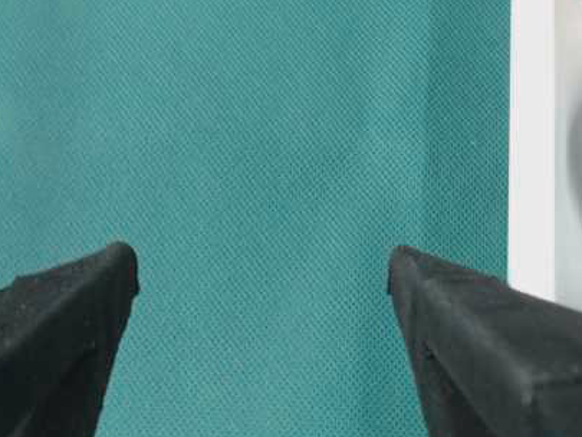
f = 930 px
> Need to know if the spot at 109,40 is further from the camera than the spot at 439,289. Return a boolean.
true
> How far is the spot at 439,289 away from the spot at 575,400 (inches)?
~1.7 inches
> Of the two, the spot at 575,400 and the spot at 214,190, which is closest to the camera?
the spot at 575,400
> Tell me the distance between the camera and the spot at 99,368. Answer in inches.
~5.3 inches
